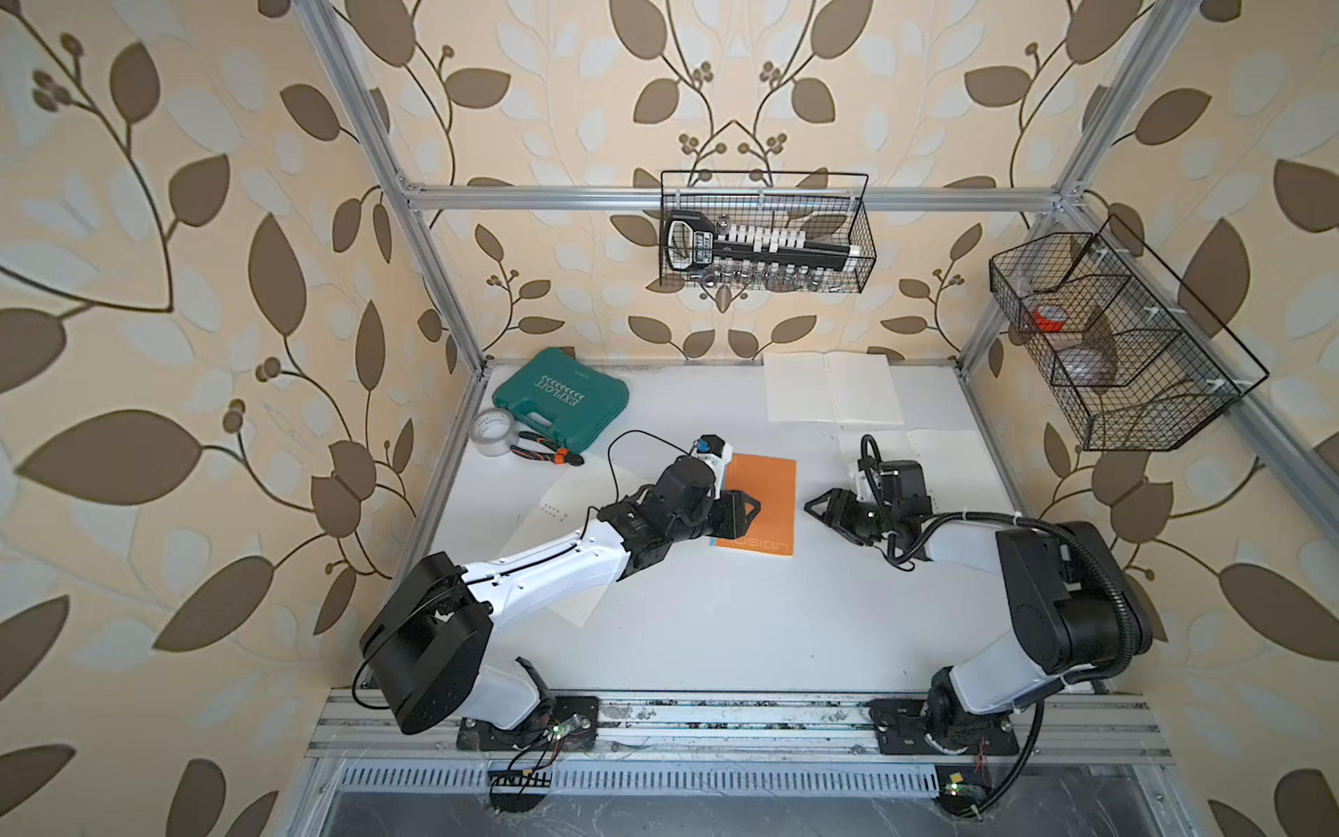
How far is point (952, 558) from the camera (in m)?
0.65
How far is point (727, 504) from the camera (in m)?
0.72
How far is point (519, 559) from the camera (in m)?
0.50
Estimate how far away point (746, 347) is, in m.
1.23
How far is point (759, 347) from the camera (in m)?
1.24
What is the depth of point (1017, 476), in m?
1.09
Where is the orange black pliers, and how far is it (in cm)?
(559, 456), 105.3 cm
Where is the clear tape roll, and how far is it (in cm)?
(494, 431), 110.3 cm
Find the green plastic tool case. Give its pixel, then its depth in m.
(552, 395), 1.106 m
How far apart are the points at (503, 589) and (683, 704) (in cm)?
45.0
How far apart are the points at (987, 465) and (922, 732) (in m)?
0.54
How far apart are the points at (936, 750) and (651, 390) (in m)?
0.82
